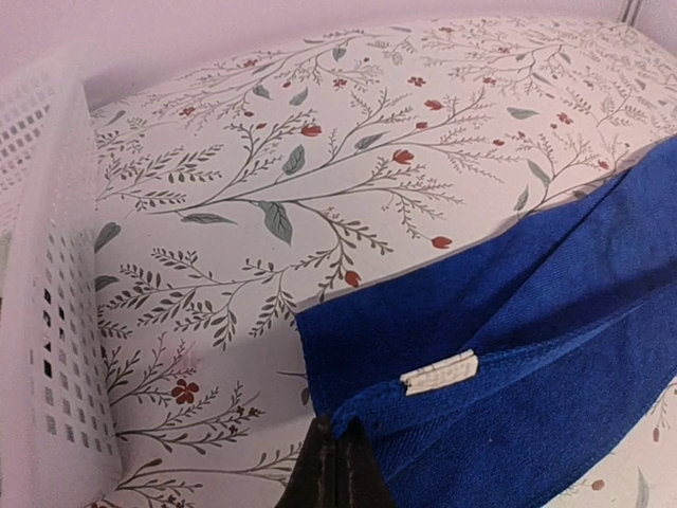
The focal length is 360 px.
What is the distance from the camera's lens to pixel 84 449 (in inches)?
3.95

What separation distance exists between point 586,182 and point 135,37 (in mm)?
454

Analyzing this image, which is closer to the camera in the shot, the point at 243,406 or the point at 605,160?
the point at 243,406

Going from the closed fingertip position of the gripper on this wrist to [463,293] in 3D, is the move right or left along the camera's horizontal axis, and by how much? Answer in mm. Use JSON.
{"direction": "right", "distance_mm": 69}

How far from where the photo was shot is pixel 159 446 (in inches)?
5.82

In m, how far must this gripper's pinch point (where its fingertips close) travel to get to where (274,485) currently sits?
0.076

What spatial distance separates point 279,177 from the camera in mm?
241

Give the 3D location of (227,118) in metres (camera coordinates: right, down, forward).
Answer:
(-0.091, -0.112, 0.285)

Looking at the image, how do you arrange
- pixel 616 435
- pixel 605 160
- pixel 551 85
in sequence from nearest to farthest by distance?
pixel 616 435 < pixel 605 160 < pixel 551 85

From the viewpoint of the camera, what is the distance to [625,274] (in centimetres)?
18.1

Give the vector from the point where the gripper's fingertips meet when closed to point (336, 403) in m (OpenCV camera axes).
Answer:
(0.001, 0.021, 0.065)

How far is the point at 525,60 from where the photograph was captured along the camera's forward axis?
328 mm

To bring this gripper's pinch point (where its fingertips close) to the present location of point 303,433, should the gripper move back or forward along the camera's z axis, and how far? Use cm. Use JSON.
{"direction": "forward", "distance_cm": 5.8}

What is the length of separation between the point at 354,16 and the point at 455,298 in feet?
1.223

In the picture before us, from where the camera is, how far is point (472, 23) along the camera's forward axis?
0.386m

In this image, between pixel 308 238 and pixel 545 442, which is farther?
pixel 308 238

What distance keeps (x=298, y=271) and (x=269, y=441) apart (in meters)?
0.092

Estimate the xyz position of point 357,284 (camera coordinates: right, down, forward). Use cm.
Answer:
(1.2, 1.9, 19.3)

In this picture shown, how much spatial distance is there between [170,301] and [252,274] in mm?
51

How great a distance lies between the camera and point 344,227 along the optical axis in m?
0.214

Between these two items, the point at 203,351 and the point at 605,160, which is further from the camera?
the point at 605,160

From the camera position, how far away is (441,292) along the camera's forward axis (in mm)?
187

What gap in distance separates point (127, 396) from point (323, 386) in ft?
0.353

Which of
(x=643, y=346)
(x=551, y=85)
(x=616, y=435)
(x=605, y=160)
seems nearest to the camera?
(x=616, y=435)

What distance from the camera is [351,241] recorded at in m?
0.208

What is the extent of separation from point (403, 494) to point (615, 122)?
0.366 metres

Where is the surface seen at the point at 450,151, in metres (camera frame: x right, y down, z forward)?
(0.083, -0.070, 0.246)
